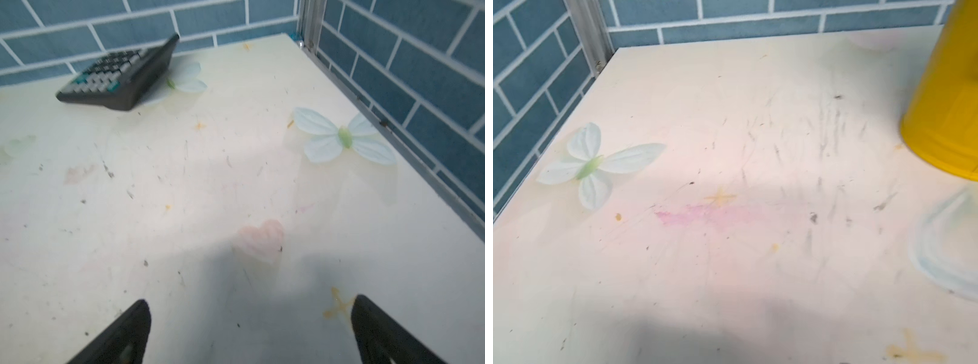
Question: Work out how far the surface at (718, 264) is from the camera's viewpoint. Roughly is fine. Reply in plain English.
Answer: Relative to the camera, the surface at (718, 264) sits at a depth of 19 cm.

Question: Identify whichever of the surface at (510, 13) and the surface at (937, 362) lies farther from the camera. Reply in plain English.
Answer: Depth comparison of the surface at (510, 13) and the surface at (937, 362): the farther is the surface at (510, 13).

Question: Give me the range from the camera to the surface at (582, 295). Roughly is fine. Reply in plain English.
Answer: The camera is separated from the surface at (582, 295) by 18 cm.

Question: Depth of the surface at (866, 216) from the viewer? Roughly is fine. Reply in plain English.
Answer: From where the picture was taken, the surface at (866, 216) is about 21 cm away.

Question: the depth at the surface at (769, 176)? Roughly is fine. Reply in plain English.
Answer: From the look of it, the surface at (769, 176) is 24 cm from the camera.

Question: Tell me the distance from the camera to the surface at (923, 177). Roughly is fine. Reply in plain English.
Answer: Seen from the camera, the surface at (923, 177) lies at a depth of 23 cm.

